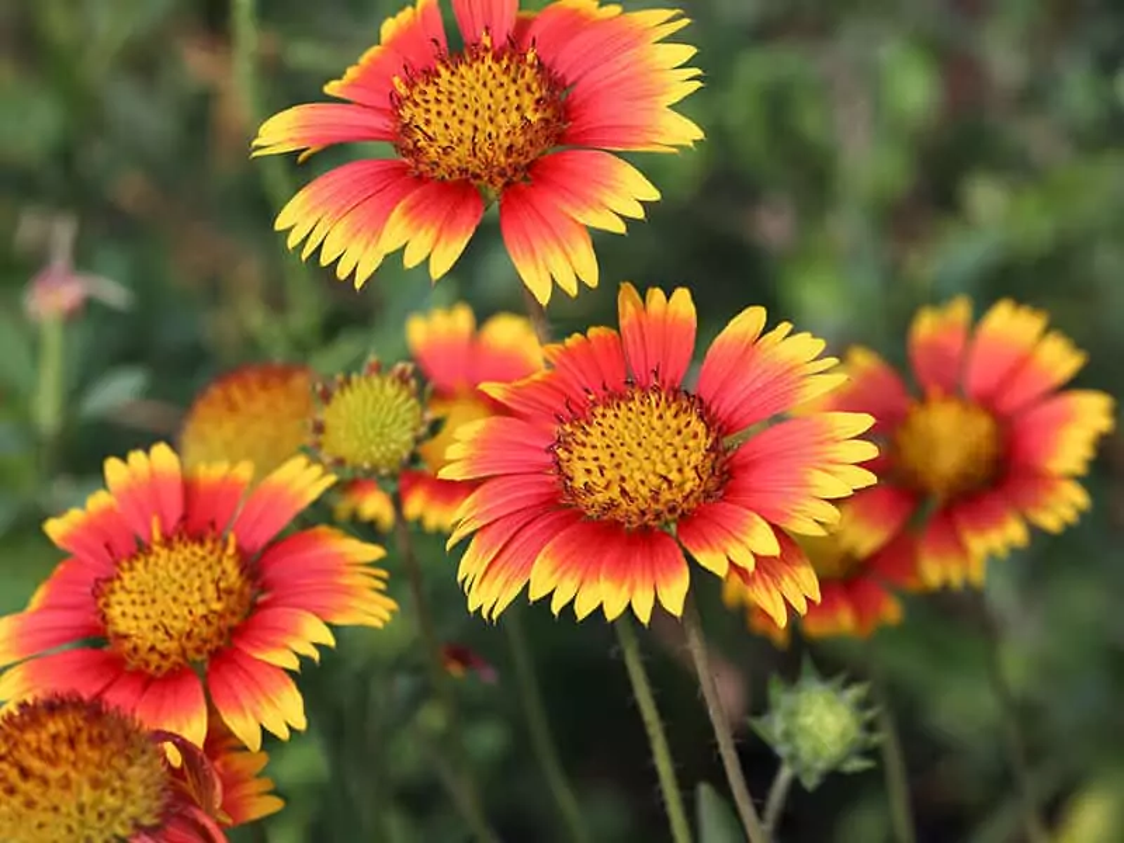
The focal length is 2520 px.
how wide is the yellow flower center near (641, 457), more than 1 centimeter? yes
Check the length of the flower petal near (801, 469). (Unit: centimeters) around 2.5 centimeters
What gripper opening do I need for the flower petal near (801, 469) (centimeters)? around 1.7 centimeters
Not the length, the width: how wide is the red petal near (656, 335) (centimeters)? around 1.2 centimeters
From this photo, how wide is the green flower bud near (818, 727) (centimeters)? around 1.9 centimeters
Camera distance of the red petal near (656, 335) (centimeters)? around 40.5 centimeters
